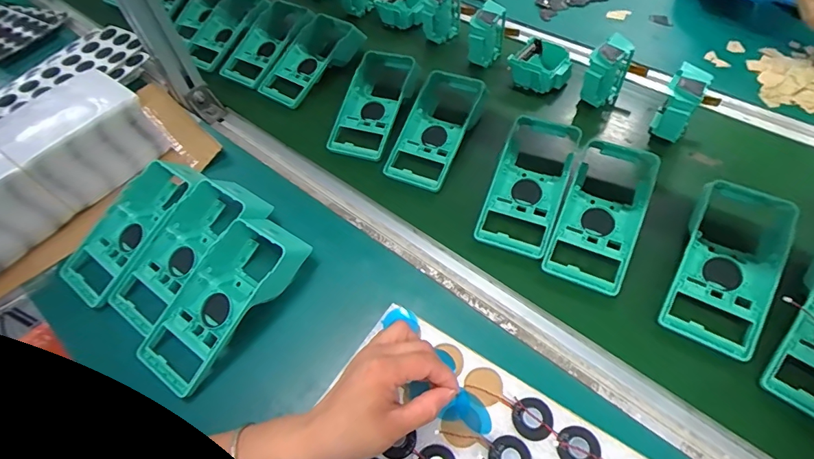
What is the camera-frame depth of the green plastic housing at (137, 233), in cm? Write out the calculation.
Opposite edges: (179, 164), (76, 294)
Physical span across the line of sight ≈ 19.7 cm
Span in pixels = √((179 - 76)² + (294 - 164)²) = 166 px
Focal length ≈ 440 px
Depth = focal length · physical span / span in pixels = 440 · 19.7 / 166 = 52.2 cm
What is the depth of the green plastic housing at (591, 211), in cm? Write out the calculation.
Opposite edges: (626, 146), (576, 284)
Physical span across the line of sight ≈ 16.2 cm
Span in pixels = √((626 - 576)² + (284 - 146)²) = 147 px
Depth = focal length · physical span / span in pixels = 440 · 16.2 / 147 = 48.5 cm
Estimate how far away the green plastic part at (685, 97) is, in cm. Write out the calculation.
Opposite edges: (698, 67), (662, 139)
Physical span across the line of sight ≈ 10.3 cm
Span in pixels = √((698 - 662)² + (139 - 67)²) = 80 px
Depth = focal length · physical span / span in pixels = 440 · 10.3 / 80 = 56.6 cm
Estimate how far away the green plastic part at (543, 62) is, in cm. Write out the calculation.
Opposite edges: (507, 65), (572, 65)
Physical span across the line of sight ≈ 9.7 cm
Span in pixels = 572 - 507 = 65 px
Depth = focal length · physical span / span in pixels = 440 · 9.7 / 65 = 65.7 cm
